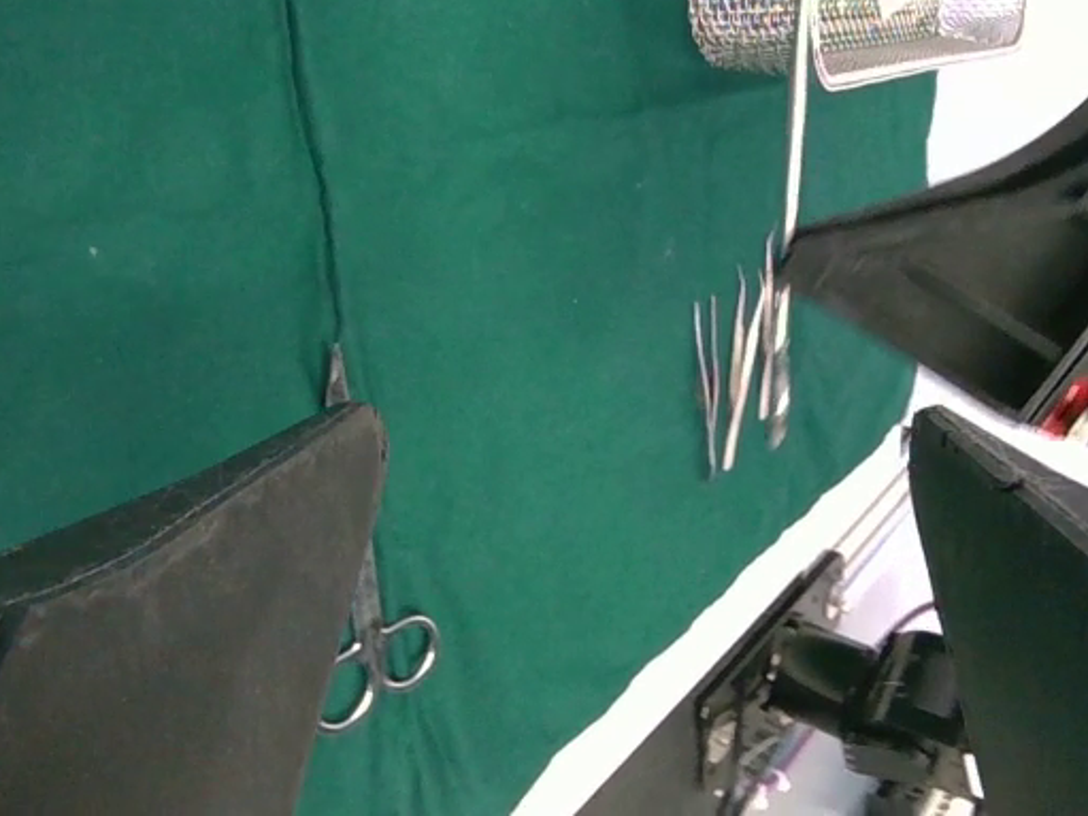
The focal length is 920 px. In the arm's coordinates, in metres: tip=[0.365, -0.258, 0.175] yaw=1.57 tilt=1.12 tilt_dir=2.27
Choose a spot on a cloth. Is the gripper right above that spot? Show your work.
Cloth: pixel (250, 90)
Going straight down, the gripper lands at: (134, 293)
Gap right in the picture ~ 0.038 m
Gap up in the picture ~ 0.049 m
Picture right, in the arm's axes = (cos(yaw), sin(yaw)) = (cos(1.57), sin(1.57)) = (0.001, 1.000)
Picture up, in the arm's axes = (-sin(yaw), cos(yaw)) = (-1.000, 0.001)
Move = gap right * picture right + gap up * picture up = 0.038 * (0.001, 1.000) + 0.049 * (-1.000, 0.001) = (-0.049, 0.038) m
Target = tip + move = (0.365, -0.258) + (-0.049, 0.038) = (0.316, -0.220) m
Length of the move = sqrt((-0.049)**2 + 0.038**2) = 0.062 m
Lined up (within 0.02 m)? 0.062 >= 0.02, so no
